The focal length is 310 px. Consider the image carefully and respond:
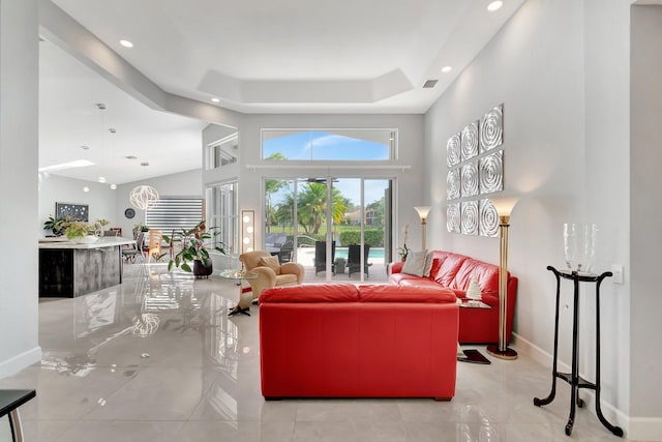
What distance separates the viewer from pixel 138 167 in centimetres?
1044

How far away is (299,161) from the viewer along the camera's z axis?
6.55 metres

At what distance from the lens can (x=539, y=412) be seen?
218cm

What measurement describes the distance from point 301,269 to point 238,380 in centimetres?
268

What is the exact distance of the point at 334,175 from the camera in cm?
657

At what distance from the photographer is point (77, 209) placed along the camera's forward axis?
10938mm

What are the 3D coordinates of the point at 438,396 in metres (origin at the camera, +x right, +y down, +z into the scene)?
(0.78, 1.28, 2.28)

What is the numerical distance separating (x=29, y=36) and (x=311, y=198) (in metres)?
4.58

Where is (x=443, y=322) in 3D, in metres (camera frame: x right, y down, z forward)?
(0.80, 0.72, 2.21)

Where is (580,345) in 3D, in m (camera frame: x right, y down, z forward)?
(1.93, 0.96, 2.41)

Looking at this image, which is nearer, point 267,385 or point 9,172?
point 267,385

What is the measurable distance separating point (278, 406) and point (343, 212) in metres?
4.64

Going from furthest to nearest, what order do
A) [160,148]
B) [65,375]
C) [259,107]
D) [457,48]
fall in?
1. [160,148]
2. [259,107]
3. [457,48]
4. [65,375]

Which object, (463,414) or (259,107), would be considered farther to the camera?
(259,107)

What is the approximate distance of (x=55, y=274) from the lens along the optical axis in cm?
531

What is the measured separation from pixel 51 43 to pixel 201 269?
15.2 feet

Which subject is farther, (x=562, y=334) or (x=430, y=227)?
(x=430, y=227)

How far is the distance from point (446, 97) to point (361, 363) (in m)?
4.75

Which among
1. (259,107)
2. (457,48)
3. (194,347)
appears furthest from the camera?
(259,107)

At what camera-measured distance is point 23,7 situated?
284 centimetres

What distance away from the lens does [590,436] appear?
1.94 m

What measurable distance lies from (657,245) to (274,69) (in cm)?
521

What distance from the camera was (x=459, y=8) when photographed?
3469 mm
